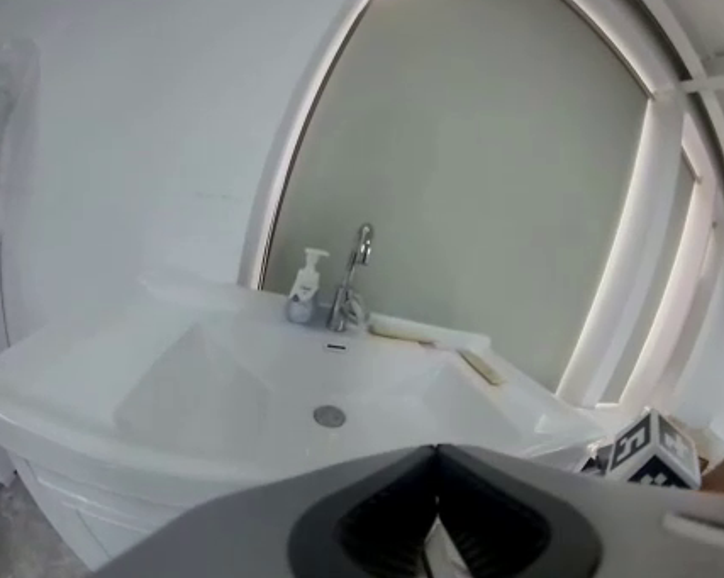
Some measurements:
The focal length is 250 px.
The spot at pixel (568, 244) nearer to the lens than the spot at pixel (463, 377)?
No.
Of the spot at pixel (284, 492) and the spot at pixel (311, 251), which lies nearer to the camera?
spot at pixel (284, 492)
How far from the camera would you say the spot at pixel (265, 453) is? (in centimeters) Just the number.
38.1
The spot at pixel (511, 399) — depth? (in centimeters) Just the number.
46.7
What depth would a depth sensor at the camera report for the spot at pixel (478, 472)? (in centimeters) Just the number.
6.0
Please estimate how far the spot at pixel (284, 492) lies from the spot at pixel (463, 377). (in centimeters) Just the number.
58.1
